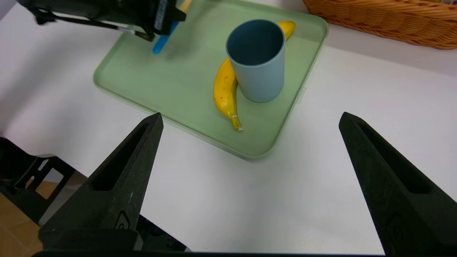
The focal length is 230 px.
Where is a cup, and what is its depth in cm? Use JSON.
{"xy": [256, 41], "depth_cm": 31.6}
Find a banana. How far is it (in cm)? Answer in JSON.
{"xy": [226, 82], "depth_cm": 34.9}
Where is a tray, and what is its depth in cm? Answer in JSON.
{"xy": [164, 81], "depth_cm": 41.8}
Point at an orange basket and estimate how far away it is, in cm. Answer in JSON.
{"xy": [415, 21], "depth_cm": 30.0}
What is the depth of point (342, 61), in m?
0.360
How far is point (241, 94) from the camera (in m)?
0.374
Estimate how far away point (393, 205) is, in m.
0.073
